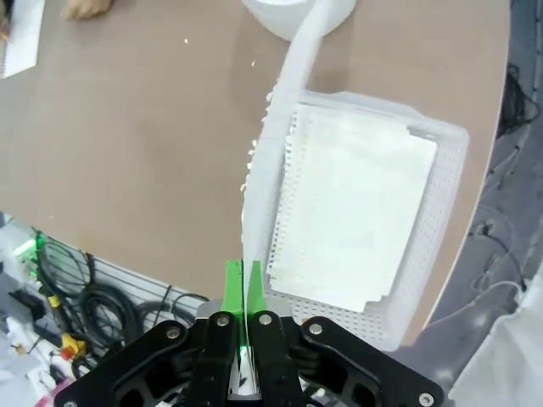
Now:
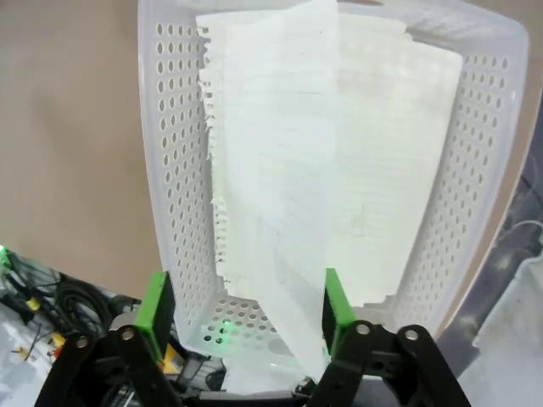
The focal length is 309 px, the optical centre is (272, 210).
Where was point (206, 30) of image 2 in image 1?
[295, 113]
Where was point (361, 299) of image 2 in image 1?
[364, 297]
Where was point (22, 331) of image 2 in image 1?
[27, 328]
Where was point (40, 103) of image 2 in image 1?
[148, 127]
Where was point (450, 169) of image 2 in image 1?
[425, 210]
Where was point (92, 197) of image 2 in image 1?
[178, 206]
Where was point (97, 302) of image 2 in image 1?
[124, 306]
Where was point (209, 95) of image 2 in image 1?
[289, 151]
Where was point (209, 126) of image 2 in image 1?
[285, 170]
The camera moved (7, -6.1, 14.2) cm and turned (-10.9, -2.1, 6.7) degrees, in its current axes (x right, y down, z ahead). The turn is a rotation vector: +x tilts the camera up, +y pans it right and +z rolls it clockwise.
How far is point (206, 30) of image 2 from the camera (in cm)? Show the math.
Match in image 1: (295, 113)
Lens distortion: too large to triangulate
Estimated depth ≈ 18.9 cm
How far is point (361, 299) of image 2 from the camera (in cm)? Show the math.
Match in image 1: (364, 297)
Lens distortion: too large to triangulate
Estimated depth ≈ 29.0 cm
